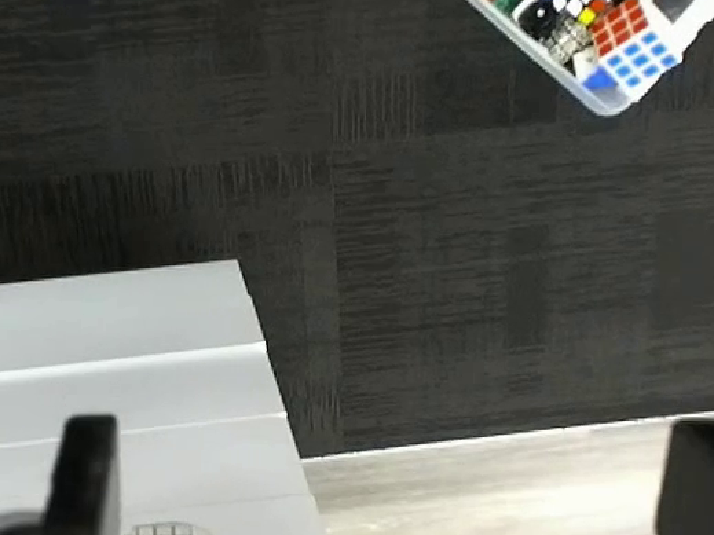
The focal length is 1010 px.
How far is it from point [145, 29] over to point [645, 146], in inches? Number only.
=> 29.8
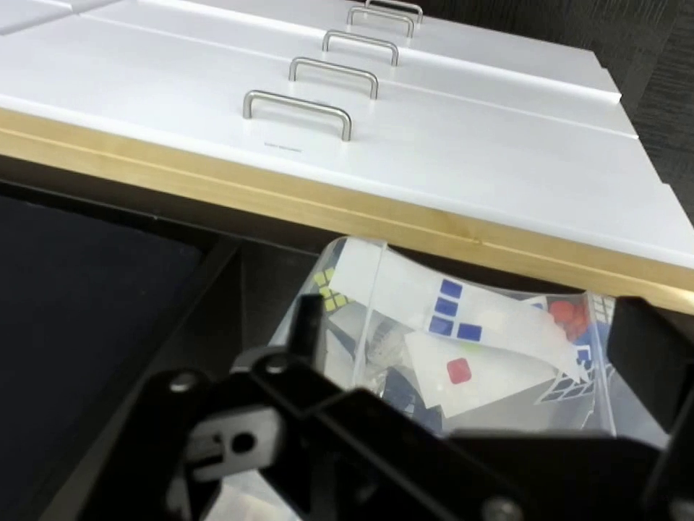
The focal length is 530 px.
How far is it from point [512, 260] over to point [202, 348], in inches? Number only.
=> 9.7
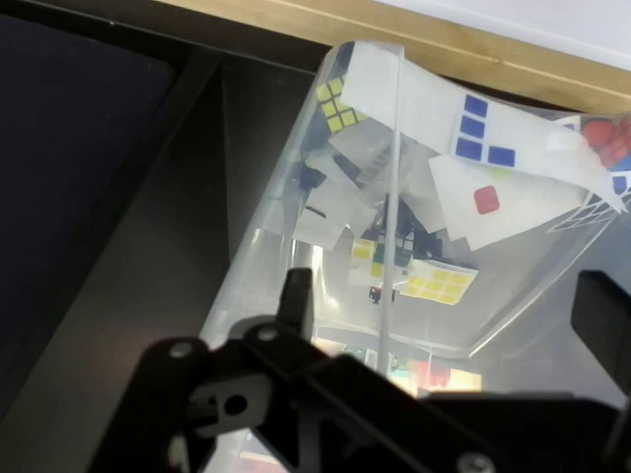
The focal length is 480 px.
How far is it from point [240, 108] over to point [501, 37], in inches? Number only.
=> 7.8
